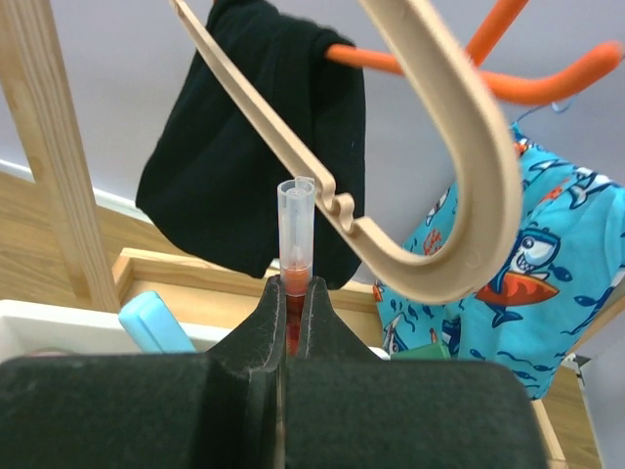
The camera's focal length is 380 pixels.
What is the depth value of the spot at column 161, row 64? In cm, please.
roughly 50.3 cm
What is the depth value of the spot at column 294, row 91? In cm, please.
roughly 20.2 cm
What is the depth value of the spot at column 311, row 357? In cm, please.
roughly 7.7 cm
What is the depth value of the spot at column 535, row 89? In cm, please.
roughly 9.8 cm
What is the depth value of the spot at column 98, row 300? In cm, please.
roughly 39.5 cm
